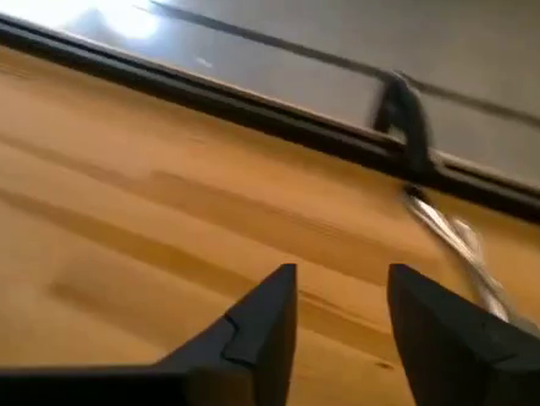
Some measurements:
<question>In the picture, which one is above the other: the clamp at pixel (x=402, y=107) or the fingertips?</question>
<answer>The clamp at pixel (x=402, y=107).</answer>
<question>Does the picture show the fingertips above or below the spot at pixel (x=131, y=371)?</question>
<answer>Above.</answer>
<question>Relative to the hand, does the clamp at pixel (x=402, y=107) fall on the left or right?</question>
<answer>Right.</answer>
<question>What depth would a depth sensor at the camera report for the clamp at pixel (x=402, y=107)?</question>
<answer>~306 mm.</answer>
